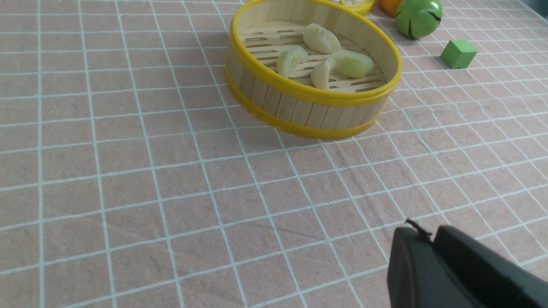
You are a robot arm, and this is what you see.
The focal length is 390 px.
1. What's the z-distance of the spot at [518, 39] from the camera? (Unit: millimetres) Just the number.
901
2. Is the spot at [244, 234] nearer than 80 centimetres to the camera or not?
yes
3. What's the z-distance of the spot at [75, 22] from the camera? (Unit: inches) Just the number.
20.4
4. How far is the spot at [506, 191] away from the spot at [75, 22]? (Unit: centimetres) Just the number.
61.3
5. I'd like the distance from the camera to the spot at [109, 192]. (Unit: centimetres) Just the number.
36.5
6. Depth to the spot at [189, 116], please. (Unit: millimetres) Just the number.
455
